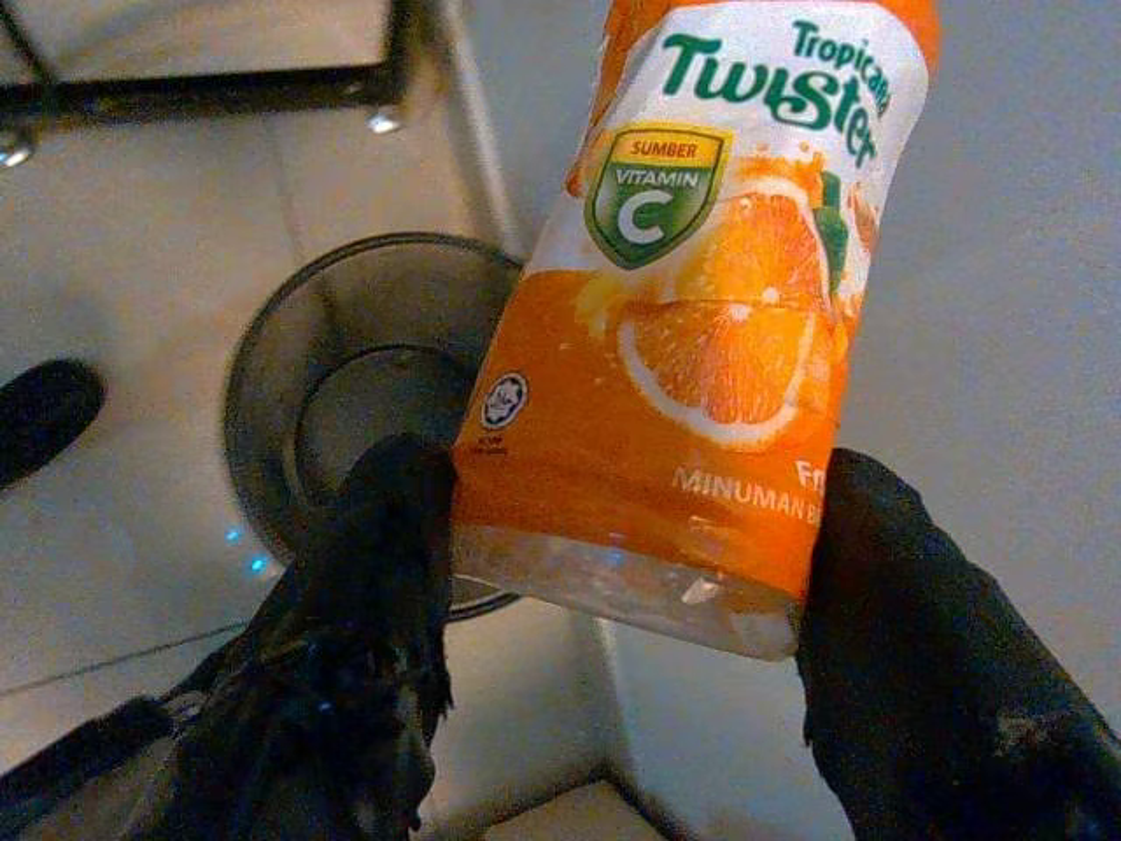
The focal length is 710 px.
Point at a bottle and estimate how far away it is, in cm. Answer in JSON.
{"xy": [643, 445], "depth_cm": 8.1}
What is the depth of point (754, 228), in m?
0.09
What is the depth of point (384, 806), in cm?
6.5
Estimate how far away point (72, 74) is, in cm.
62.0
